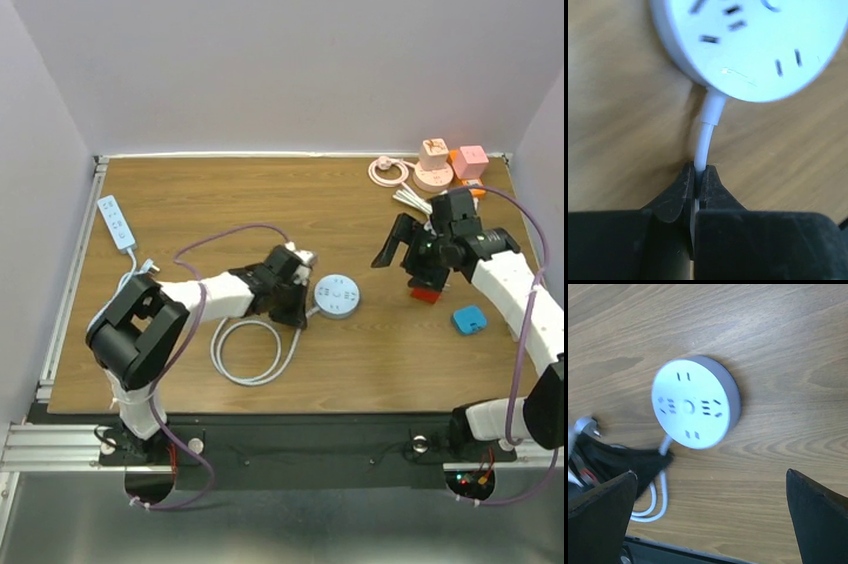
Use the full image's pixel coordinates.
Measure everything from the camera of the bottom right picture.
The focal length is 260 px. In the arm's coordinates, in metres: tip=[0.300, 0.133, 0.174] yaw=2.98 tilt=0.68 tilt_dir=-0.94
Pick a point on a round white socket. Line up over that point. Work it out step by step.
Round white socket: at (695, 402)
Going straight down, the gripper lands at: (784, 411)
Offset right in the picture ≈ -0.085 m
Offset up in the picture ≈ 0.007 m
Picture right, in the arm's axes = (cos(yaw), sin(yaw)) = (cos(2.98), sin(2.98)) = (-0.987, 0.161)
Picture up, in the arm's axes = (-sin(yaw), cos(yaw)) = (-0.161, -0.987)
Move = offset right × picture right + offset up × picture up = -0.085 × (-0.987, 0.161) + 0.007 × (-0.161, -0.987) = (0.083, -0.021) m
Goal = tip + move = (0.300, 0.133) + (0.083, -0.021) = (0.383, 0.112) m
Length of the move = √(0.083² + (-0.021)²) = 0.086 m
Lined up before the move (within 0.02 m)? 0.086 ≥ 0.02, so no
